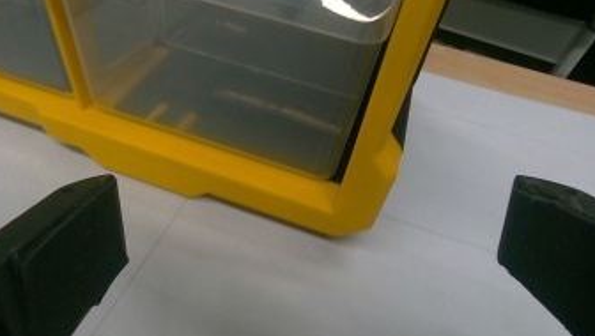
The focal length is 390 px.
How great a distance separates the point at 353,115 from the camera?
0.133m

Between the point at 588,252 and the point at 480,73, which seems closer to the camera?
the point at 588,252

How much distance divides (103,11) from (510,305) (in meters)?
0.195

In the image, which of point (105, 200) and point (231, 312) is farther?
point (231, 312)

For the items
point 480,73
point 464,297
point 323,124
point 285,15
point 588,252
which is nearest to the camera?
point 588,252

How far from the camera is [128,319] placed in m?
0.134

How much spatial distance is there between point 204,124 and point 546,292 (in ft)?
0.409

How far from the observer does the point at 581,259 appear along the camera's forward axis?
0.241 feet

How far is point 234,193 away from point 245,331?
0.179 ft

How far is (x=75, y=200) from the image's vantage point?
0.067 m

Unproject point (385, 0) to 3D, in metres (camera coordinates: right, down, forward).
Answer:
(0.022, -0.043, 0.100)

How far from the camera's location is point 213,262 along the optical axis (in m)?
0.154

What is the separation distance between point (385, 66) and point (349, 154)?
0.148 feet

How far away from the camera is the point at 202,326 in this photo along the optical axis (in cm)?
13.6

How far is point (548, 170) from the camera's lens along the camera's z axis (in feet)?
0.749

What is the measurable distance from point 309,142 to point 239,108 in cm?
2.9

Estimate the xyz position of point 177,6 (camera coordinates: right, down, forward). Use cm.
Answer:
(-3.9, -5.3, 12.5)

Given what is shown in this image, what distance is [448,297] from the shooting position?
16.0cm

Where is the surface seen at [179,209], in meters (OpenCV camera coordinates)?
(-0.053, 0.019, 0.169)

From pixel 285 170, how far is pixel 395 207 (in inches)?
2.51

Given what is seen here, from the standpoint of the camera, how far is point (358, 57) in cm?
12.0

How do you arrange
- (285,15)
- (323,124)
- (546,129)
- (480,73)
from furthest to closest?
(480,73), (546,129), (323,124), (285,15)

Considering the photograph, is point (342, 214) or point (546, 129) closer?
point (342, 214)
